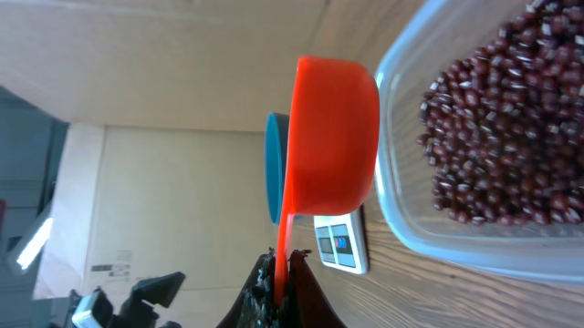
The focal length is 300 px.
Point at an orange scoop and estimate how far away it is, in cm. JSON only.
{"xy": [333, 130], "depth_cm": 9.4}
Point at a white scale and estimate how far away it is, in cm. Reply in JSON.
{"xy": [338, 229], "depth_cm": 40.5}
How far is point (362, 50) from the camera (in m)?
0.38
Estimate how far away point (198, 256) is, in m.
1.13
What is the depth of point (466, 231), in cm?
16.0
